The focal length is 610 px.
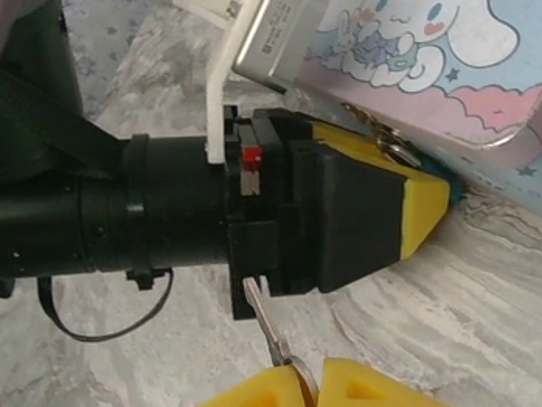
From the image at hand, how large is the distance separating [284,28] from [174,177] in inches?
2.79

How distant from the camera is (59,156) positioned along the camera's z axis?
22.2 centimetres

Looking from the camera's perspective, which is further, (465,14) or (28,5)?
(465,14)

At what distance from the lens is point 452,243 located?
273 mm

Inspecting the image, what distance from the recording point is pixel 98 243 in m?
0.237

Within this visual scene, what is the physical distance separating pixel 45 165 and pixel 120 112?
1.503ft

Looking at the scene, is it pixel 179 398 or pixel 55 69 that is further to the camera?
pixel 179 398

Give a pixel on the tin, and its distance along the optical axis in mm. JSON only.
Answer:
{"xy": [533, 28], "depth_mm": 193}

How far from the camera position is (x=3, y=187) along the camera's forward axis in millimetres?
229

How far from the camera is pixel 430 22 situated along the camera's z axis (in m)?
0.233

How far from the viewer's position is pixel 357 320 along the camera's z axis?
11.61 inches

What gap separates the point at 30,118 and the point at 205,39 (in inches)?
16.00

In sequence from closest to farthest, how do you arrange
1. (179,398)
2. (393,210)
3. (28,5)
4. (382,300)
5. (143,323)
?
(28,5) < (393,210) < (382,300) < (179,398) < (143,323)

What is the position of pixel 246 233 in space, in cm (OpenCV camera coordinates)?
(-0.9, 1.1, 22.2)

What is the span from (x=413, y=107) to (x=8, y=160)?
0.469 ft

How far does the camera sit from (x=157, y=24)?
2.318 feet

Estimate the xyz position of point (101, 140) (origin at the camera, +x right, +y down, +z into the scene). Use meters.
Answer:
(-0.062, -0.023, 0.225)

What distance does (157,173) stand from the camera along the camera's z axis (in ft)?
0.778
